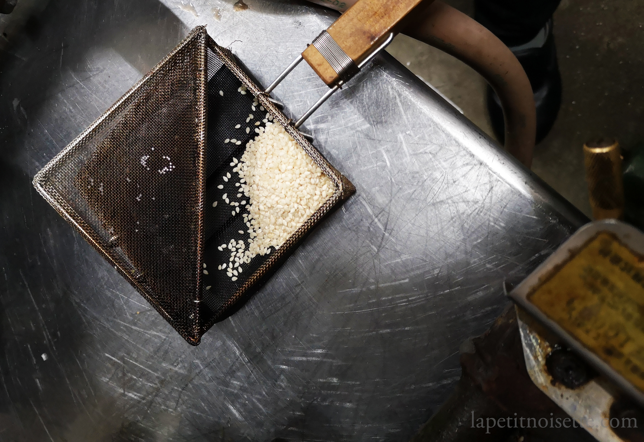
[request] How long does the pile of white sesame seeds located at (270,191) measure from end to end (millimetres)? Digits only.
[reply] 82
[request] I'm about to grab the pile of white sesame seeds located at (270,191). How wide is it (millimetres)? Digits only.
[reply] 52
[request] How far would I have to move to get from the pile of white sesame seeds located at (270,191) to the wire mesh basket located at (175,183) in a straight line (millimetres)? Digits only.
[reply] 49
